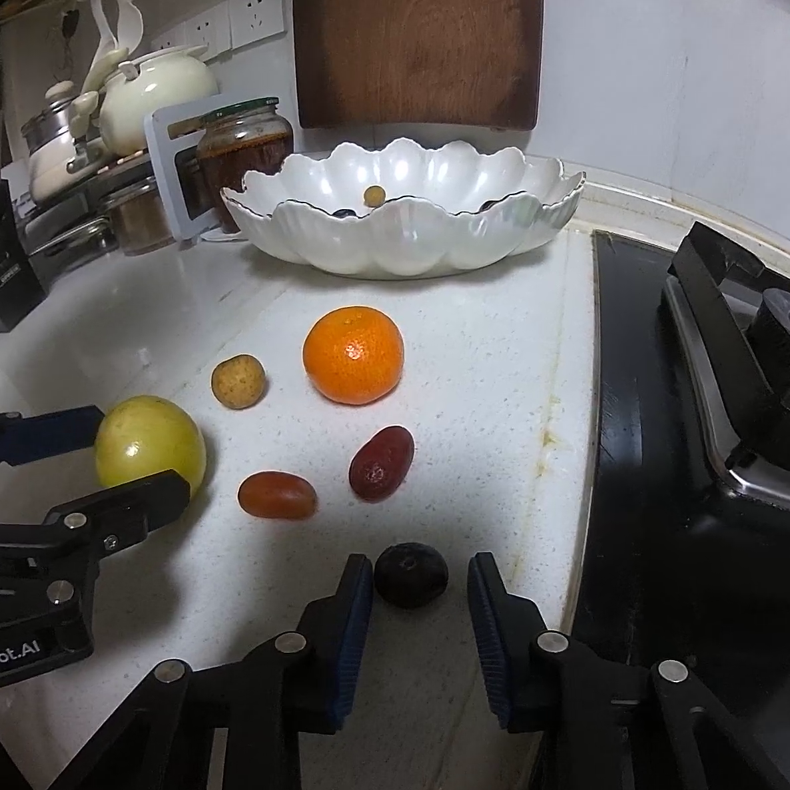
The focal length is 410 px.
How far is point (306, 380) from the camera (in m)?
0.197
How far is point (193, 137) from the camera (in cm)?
29.2
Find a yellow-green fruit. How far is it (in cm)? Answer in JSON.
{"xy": [145, 436], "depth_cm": 12.2}
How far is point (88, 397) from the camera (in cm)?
20.3
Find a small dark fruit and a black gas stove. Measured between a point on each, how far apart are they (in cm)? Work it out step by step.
Small dark fruit: at (407, 571), depth ≈ 12.0 cm
Black gas stove: at (767, 541), depth ≈ 12.3 cm
Gap in the image plane ≈ 14.9 cm
Depth gap = 12.3 − 12.0 = 0.3 cm
Straight-line distance = √(gap in the image plane² + depth gap²) = √(14.9² + 0.3²) = 14.9 cm
